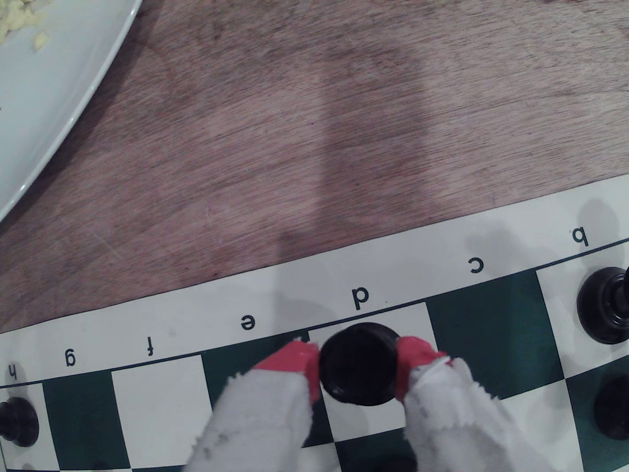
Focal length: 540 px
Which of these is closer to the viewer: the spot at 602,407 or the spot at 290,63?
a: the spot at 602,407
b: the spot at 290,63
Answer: a
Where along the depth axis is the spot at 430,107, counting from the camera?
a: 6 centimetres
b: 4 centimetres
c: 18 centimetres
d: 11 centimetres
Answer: c
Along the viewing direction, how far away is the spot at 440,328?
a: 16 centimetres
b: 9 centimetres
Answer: a
